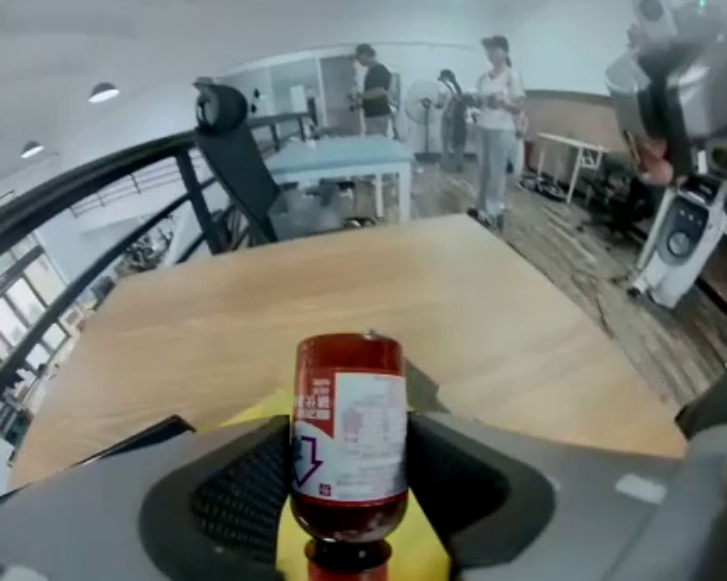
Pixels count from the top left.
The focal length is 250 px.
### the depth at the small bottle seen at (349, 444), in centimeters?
7.7 cm

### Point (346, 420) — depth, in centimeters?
7.9 cm

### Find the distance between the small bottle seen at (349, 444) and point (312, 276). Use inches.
13.5 in

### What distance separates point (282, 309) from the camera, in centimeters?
34.8 cm

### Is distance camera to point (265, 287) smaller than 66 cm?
yes

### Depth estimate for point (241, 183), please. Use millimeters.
767 mm

